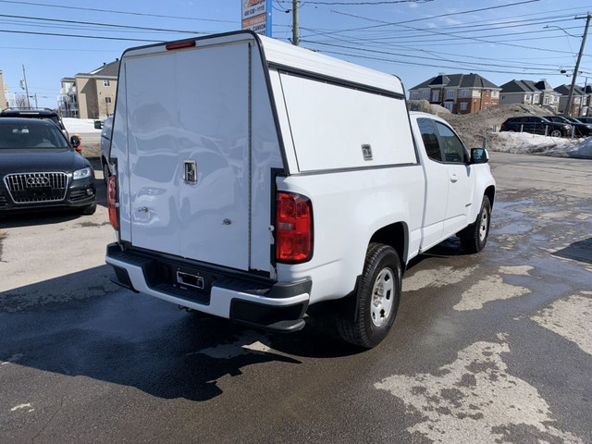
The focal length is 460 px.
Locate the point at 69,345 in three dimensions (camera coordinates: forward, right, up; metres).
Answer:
(3.85, -1.89, -1.03)

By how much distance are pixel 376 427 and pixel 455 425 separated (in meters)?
0.50

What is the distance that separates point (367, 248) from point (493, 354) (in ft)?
4.56

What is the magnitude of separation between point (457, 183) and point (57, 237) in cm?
595

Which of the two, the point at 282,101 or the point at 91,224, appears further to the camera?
the point at 91,224

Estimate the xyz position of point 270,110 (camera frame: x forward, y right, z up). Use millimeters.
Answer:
(2871, -158, 693)

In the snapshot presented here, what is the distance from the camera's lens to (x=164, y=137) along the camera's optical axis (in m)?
3.39

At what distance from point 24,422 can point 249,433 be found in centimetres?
140

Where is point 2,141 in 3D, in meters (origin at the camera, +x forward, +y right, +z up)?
(8.63, -5.49, 1.51)

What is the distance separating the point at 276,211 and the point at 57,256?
4592mm

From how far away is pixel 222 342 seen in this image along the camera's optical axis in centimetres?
393

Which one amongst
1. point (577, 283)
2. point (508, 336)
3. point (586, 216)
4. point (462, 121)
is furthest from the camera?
point (462, 121)

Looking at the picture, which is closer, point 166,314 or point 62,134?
point 166,314

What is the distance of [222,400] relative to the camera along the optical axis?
3.12 meters

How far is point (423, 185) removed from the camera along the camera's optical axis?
14.6 feet

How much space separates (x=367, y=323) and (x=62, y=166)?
664cm

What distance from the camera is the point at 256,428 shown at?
9.25 feet

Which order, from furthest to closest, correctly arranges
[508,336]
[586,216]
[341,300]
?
[586,216] → [508,336] → [341,300]

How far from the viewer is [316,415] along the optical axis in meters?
2.95

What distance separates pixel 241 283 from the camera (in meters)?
3.08

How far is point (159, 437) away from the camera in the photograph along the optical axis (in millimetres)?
2725

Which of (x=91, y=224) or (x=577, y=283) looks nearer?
(x=577, y=283)

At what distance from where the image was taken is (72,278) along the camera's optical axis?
5395 millimetres
